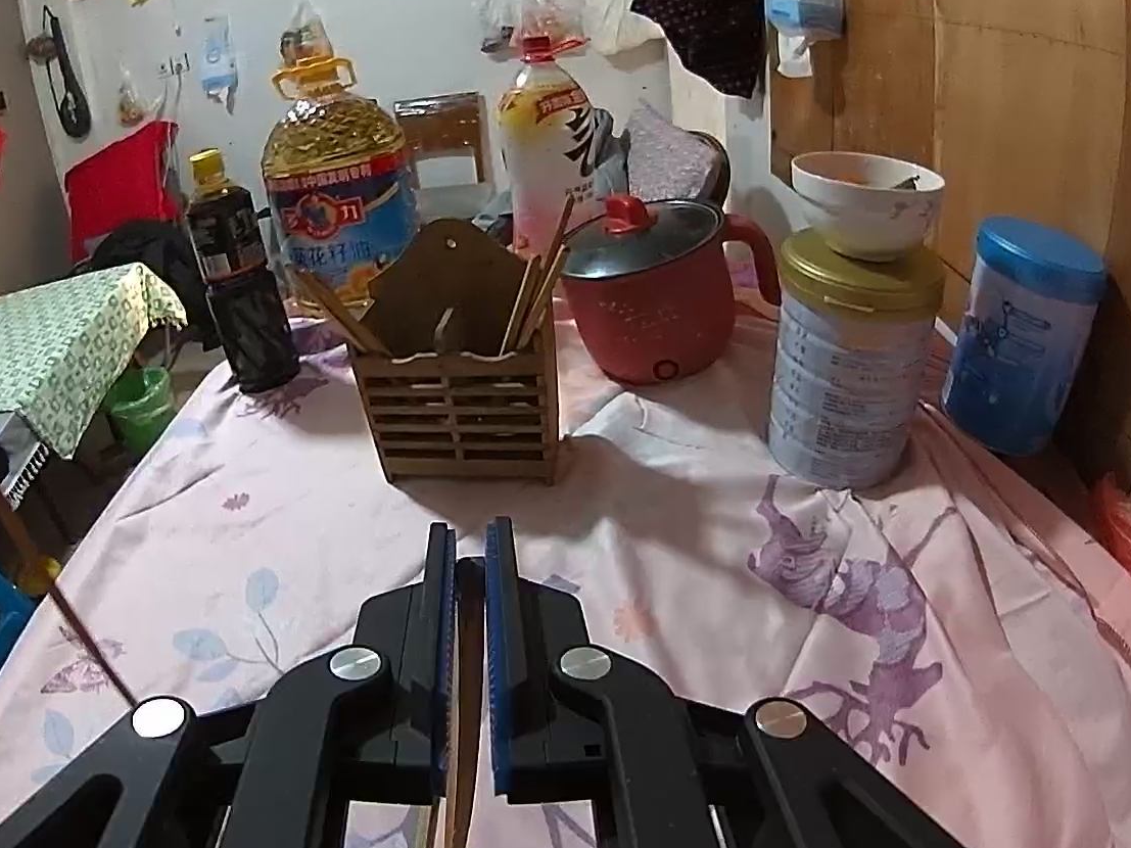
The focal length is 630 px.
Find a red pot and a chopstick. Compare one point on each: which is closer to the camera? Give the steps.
Red pot: pixel (644, 278), depth ~ 50.0 cm
Chopstick: pixel (309, 282), depth ~ 41.2 cm
Compare the depths: 41.2 < 50.0
Answer: chopstick
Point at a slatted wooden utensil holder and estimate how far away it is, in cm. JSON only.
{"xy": [445, 416], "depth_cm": 48.0}
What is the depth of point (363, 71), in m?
2.44
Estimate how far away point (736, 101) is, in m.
1.40
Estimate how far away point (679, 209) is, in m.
0.56
